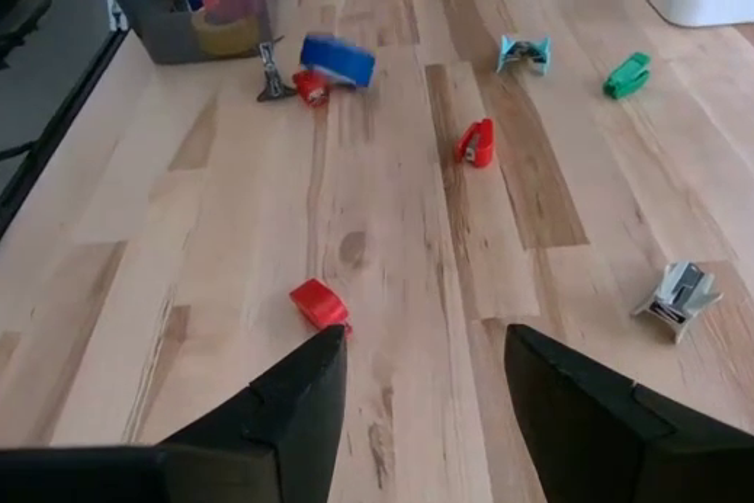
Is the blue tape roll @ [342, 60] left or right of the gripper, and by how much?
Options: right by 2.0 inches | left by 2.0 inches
left by 2.0 inches
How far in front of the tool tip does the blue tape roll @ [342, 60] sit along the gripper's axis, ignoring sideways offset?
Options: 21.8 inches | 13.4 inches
13.4 inches
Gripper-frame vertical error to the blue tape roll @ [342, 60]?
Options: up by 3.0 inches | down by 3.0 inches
up by 3.0 inches
